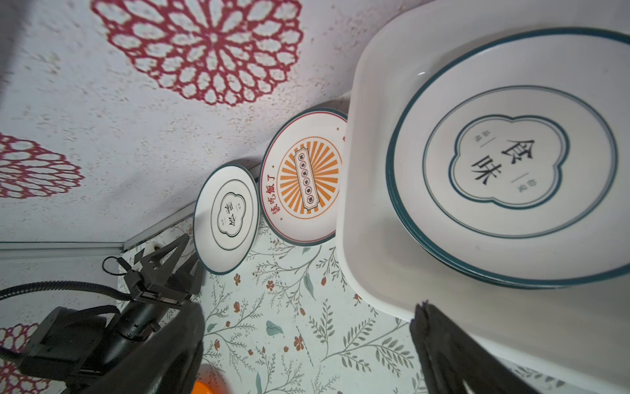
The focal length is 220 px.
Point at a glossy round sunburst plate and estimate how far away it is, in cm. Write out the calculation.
Pixel: (298, 193)
Edge pixels: (293, 244), (307, 110)
Size in the image = sqrt((307 - 293)**2 + (244 - 110)**2) = 135 px
Physical size ~ 17.9 cm
Distance from the camera = focal length * physical size / size in the image = 220 * 17.9 / 135 = 29.2 cm
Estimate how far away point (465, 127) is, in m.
0.20
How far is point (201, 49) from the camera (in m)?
0.22
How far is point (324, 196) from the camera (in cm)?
29.9
